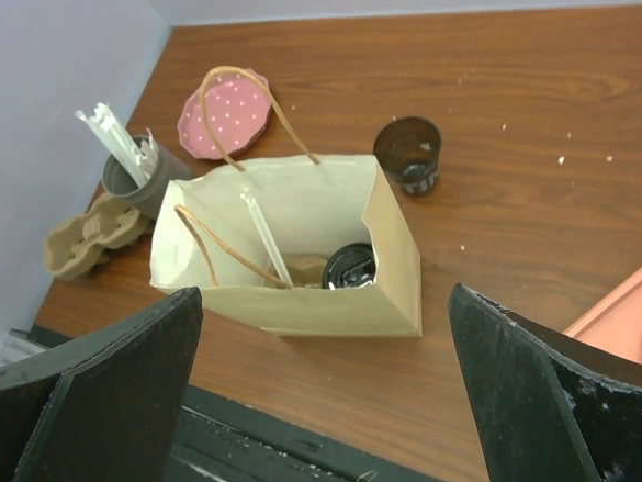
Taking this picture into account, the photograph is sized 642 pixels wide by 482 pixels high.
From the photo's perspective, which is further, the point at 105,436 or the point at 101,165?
the point at 101,165

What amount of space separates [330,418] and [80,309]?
1.689 ft

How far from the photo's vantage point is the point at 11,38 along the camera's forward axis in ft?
2.42

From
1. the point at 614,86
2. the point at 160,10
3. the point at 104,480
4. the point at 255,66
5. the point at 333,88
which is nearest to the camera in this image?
the point at 104,480

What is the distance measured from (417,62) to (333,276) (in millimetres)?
423

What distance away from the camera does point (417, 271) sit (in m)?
0.56

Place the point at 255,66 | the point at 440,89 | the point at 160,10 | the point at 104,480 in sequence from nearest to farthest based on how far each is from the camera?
the point at 104,480, the point at 440,89, the point at 255,66, the point at 160,10

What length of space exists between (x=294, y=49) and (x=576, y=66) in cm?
48.7

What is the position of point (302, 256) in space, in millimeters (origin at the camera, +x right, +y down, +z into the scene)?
(-25, 21, 587)

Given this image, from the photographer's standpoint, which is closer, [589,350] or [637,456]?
[637,456]

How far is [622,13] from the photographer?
2.041 feet

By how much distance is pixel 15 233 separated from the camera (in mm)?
793

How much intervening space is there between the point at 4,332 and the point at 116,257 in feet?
0.84

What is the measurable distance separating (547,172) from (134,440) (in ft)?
2.00

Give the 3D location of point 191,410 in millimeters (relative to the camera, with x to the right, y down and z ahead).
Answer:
(-191, 250, 636)

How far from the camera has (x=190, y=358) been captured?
139 millimetres

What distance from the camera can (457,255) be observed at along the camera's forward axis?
58.1cm

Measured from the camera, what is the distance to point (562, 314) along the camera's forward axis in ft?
1.68

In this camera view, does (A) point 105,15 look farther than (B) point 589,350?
Yes

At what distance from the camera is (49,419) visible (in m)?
0.07

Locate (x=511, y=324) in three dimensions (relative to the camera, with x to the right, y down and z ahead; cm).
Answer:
(4.7, 2.0, 10.4)

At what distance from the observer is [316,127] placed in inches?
29.28

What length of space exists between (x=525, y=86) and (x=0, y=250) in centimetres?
92.5
